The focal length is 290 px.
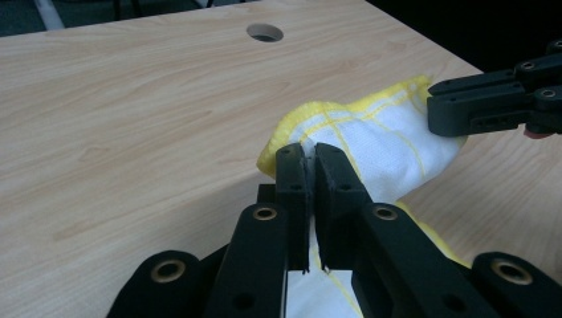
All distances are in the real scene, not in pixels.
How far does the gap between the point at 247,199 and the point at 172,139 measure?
85 millimetres

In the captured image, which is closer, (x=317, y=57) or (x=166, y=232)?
(x=166, y=232)

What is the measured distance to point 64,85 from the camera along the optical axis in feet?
0.863

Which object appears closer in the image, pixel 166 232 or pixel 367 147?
pixel 367 147

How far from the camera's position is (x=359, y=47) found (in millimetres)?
404

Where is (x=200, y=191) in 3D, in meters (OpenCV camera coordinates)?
(-0.061, 0.024, 0.217)

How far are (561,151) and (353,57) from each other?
26.4 centimetres

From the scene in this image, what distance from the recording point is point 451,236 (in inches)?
9.01

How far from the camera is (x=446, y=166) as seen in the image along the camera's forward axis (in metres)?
0.158

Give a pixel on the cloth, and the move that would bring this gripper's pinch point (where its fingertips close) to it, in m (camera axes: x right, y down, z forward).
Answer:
(371, 142), offset (0.028, -0.015, 0.007)

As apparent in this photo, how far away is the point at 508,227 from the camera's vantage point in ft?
0.805

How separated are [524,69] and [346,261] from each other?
144 mm

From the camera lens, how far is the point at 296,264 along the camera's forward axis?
0.079 meters

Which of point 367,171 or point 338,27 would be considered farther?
point 338,27

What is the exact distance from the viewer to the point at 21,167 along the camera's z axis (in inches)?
8.07

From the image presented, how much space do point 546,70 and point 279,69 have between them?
0.244 meters

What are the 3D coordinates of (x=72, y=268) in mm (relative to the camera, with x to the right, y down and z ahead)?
(-124, 65, 170)

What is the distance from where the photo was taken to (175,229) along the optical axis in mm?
195
